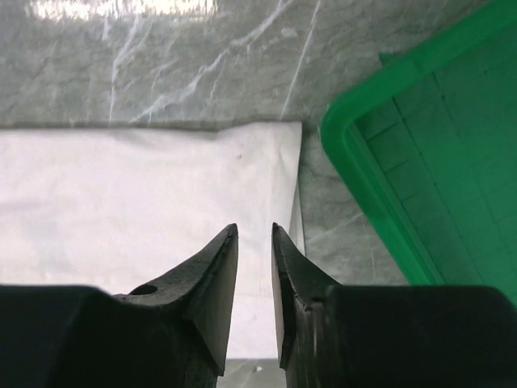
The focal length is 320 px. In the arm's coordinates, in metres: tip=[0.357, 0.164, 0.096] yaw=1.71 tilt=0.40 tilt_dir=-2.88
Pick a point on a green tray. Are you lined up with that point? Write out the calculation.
Green tray: pixel (418, 141)
Going straight down, the gripper lands at: (263, 171)
Offset right in the picture ≈ 0.101 m
Offset up in the picture ≈ 0.019 m
Picture right, in the arm's axes = (cos(yaw), sin(yaw)) = (cos(1.71), sin(1.71)) = (-0.139, 0.990)
Picture up, in the arm's axes = (-sin(yaw), cos(yaw)) = (-0.990, -0.139)
Move = offset right × picture right + offset up × picture up = 0.101 × (-0.139, 0.990) + 0.019 × (-0.990, -0.139) = (-0.033, 0.097) m
Goal = tip + move = (0.357, 0.164) + (-0.033, 0.097) = (0.324, 0.261) m
Distance to move = √((-0.033)² + 0.097²) = 0.102 m
Lined up (within 0.02 m)? 0.102 ≥ 0.02, so no
